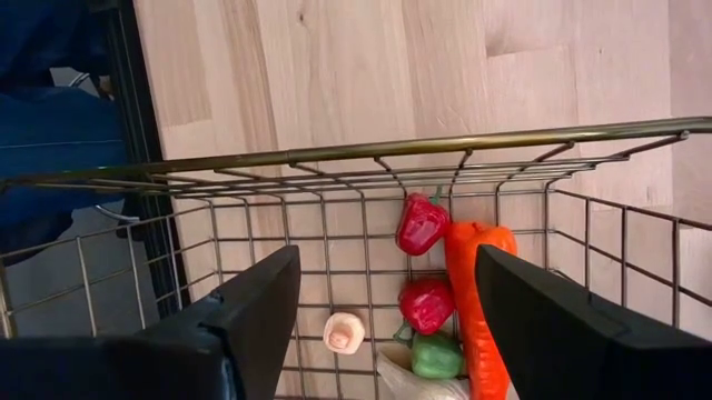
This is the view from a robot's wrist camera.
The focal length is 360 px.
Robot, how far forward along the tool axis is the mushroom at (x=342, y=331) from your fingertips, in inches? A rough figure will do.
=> That'd be 4 inches.
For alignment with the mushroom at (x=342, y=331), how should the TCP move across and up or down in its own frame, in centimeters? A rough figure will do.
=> It's 2 centimeters to the left and 12 centimeters down in the gripper's frame.
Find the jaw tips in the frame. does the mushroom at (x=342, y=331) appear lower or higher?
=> In the frame, the mushroom at (x=342, y=331) appears lower than the jaw tips.
